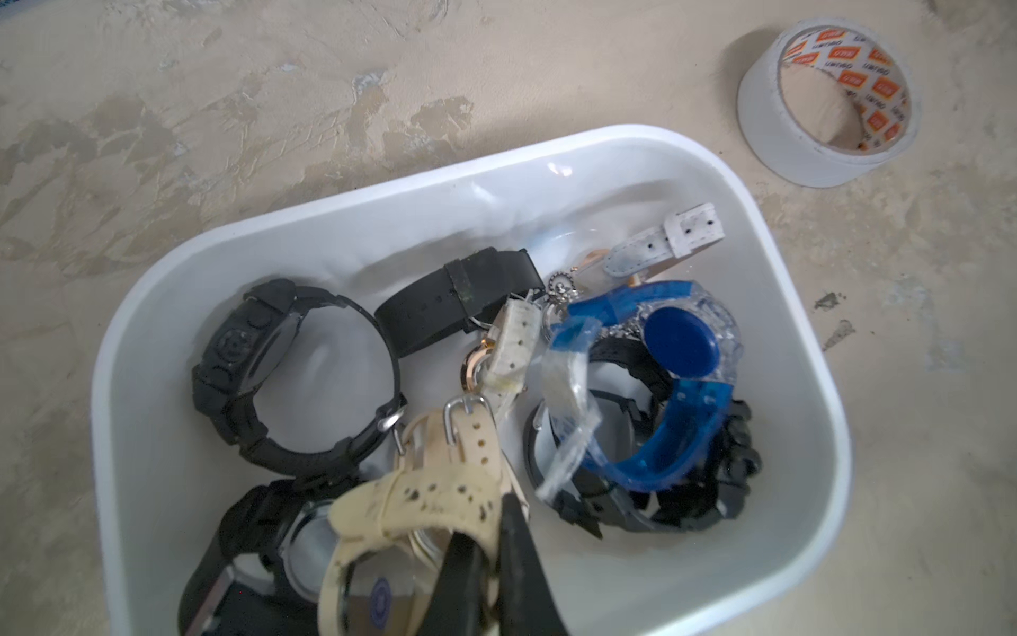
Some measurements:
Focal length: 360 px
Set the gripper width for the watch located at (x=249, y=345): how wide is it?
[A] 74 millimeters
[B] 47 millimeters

[A] 74 millimeters

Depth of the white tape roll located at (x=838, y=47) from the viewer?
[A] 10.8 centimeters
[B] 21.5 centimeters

[B] 21.5 centimeters

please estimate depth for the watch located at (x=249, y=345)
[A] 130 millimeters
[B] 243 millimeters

[A] 130 millimeters

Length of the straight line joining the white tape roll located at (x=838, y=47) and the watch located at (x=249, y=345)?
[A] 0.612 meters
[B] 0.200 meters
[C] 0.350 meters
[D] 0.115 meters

[C] 0.350 meters

